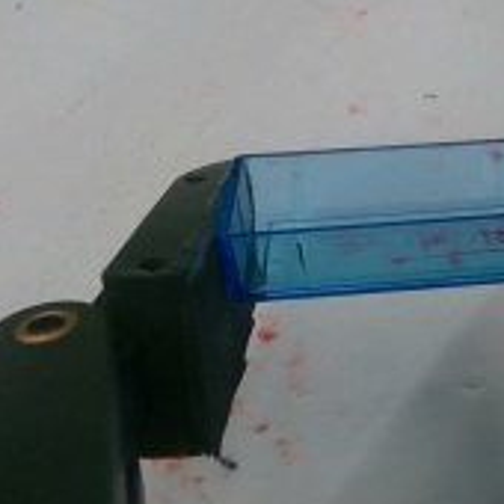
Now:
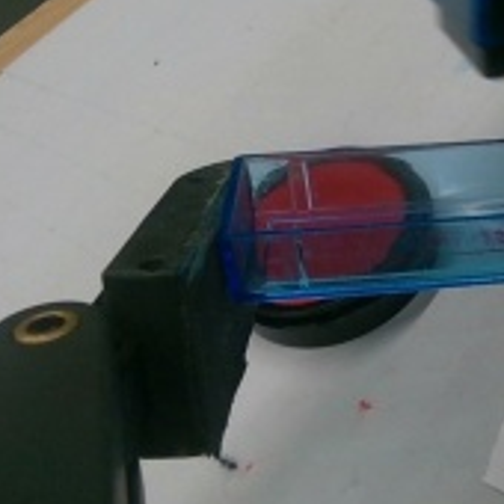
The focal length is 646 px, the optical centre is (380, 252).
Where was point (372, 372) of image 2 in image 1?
out of view
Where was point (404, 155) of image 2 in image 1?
moved
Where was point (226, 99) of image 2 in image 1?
out of view
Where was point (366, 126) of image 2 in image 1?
out of view
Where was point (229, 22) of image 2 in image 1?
out of view
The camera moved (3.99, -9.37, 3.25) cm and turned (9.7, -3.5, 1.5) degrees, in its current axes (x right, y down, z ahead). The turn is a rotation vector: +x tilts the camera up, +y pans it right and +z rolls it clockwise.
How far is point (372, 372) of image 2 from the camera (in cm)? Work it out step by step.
Match in image 1: out of view, so can't triangulate
Depth ~ 17.5 cm
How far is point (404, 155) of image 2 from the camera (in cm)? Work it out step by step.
Match in image 1: it moved, so can't triangulate
Depth ~ 10.6 cm
